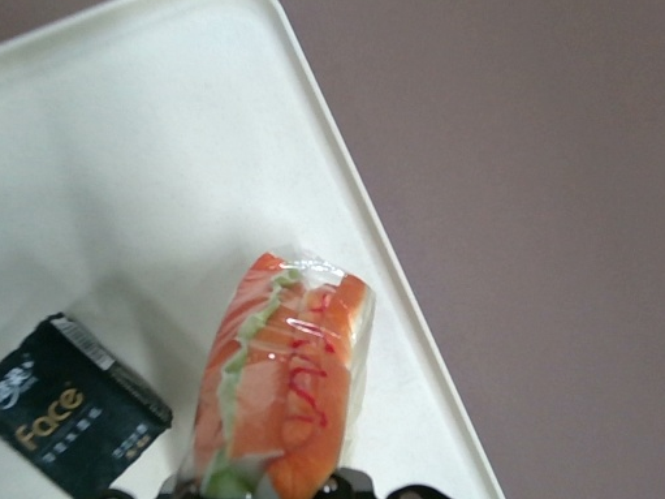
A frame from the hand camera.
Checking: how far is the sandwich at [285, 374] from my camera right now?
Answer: 121 mm
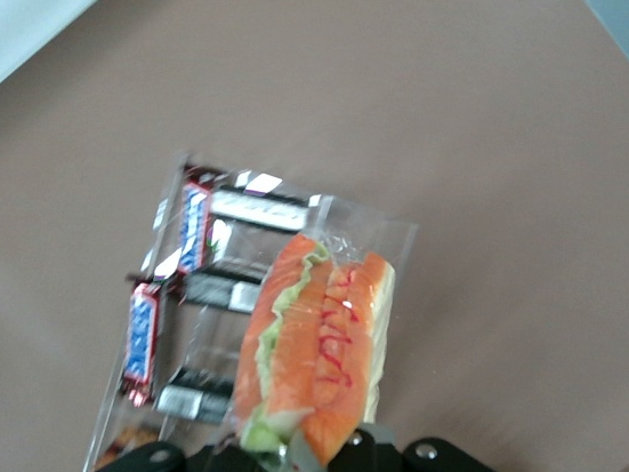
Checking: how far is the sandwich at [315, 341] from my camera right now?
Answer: 121 mm
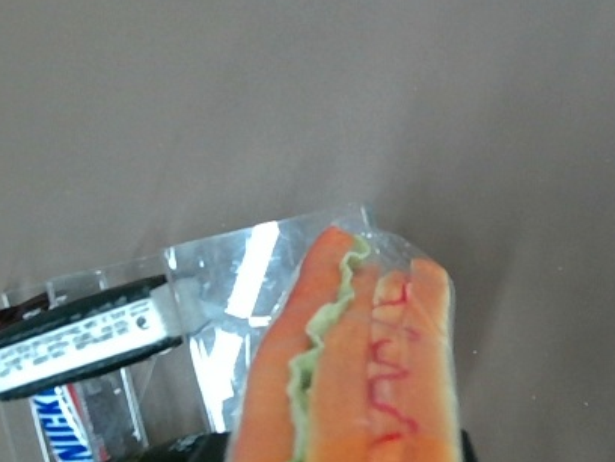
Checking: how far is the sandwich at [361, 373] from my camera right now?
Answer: 129 mm
